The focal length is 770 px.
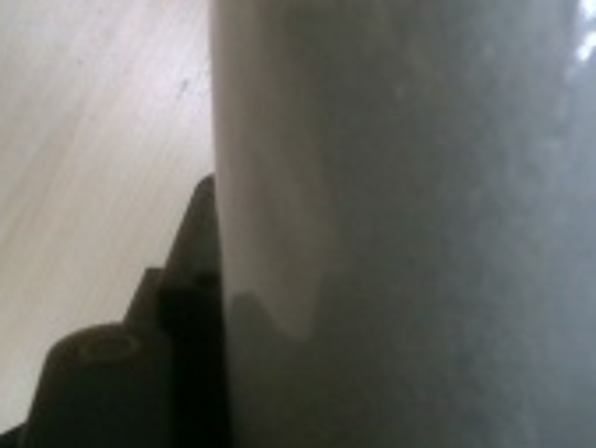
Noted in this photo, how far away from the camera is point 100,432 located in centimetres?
6.6

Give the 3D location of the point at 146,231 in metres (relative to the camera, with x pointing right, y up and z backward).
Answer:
(-0.077, -0.003, -0.395)

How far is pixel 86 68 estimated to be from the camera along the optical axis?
283mm

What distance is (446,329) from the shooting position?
2.40 inches

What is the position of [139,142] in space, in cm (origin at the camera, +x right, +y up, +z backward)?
(-7.1, 3.7, -34.4)

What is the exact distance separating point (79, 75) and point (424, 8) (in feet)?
0.808

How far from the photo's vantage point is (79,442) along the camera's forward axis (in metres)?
0.065

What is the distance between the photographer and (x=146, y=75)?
323 mm

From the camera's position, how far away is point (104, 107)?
306 mm

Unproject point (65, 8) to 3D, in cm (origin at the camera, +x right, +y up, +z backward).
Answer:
(-7.8, 7.3, -25.6)

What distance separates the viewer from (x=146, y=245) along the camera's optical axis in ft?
1.314

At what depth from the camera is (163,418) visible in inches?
2.68

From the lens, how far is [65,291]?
13.77 inches
